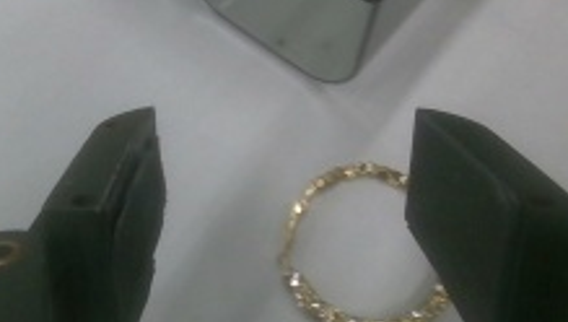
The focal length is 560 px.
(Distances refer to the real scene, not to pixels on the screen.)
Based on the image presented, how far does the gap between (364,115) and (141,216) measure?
0.292ft

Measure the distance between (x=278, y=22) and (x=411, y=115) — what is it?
1.76 inches

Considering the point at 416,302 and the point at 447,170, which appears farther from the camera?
the point at 416,302

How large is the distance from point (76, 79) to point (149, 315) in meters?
0.070

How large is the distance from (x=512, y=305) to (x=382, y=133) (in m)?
0.084

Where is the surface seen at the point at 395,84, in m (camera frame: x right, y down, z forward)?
(0.031, -0.022, 0.162)

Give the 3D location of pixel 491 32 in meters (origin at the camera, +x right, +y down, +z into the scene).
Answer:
(0.061, -0.038, 0.171)

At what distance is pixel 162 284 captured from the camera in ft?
0.447

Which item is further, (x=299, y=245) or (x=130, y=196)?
(x=299, y=245)

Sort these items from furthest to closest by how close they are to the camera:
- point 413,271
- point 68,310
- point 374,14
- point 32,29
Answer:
point 32,29, point 413,271, point 374,14, point 68,310

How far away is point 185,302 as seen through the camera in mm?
135

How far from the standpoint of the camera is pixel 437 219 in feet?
0.303

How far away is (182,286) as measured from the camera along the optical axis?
0.137 meters

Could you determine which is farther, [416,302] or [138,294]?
[416,302]

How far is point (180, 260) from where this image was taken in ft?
0.455

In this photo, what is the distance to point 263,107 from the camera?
0.157 m

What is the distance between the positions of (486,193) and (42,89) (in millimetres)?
126

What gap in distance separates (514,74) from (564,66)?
0.015m

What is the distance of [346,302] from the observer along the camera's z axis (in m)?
0.138

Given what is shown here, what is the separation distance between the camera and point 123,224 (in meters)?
0.074

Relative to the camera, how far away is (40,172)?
0.145m

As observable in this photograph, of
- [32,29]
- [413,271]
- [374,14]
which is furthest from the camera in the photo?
[32,29]

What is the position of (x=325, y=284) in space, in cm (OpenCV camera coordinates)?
(0.9, 2.9, 13.9)
